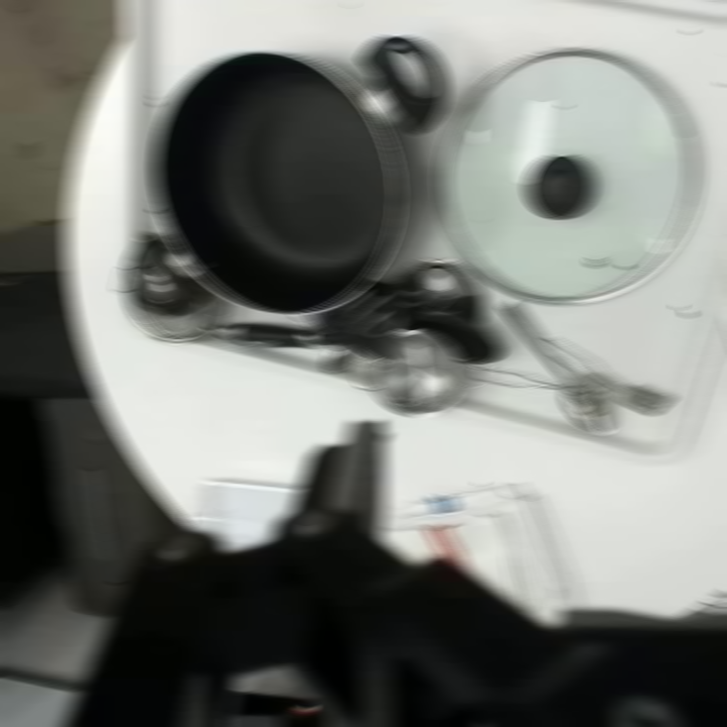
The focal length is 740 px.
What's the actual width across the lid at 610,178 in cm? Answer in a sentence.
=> The breadth of the lid at 610,178 is about 24.6 centimetres.
